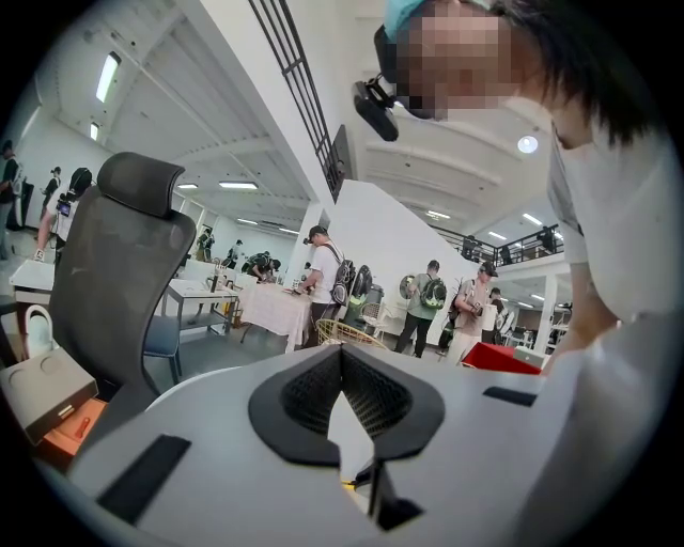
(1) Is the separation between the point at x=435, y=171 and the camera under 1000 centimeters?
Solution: Yep.
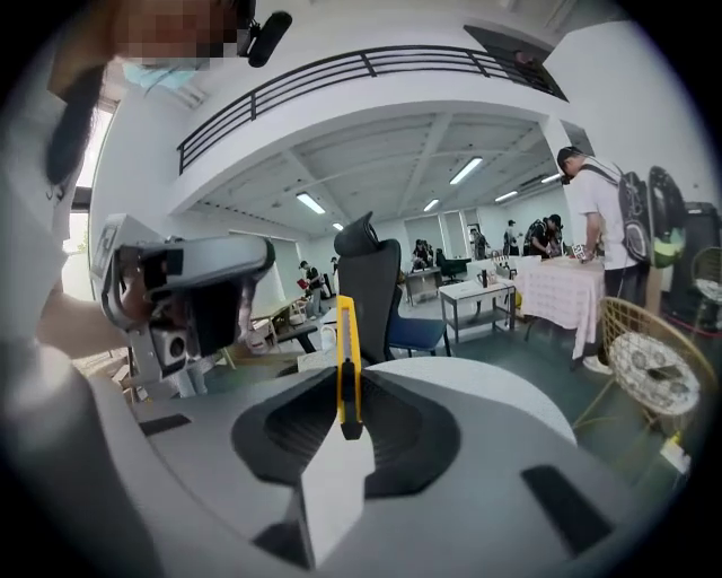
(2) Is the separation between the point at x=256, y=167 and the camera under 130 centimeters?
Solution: Nope.
